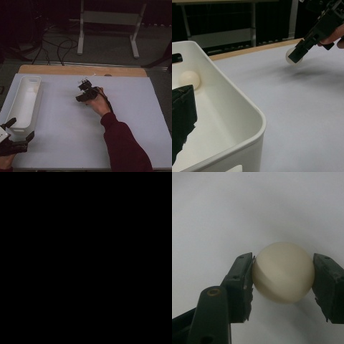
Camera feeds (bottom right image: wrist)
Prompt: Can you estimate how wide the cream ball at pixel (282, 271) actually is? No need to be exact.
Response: Probably around 4cm.

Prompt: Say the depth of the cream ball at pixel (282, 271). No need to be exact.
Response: The depth is 9cm.

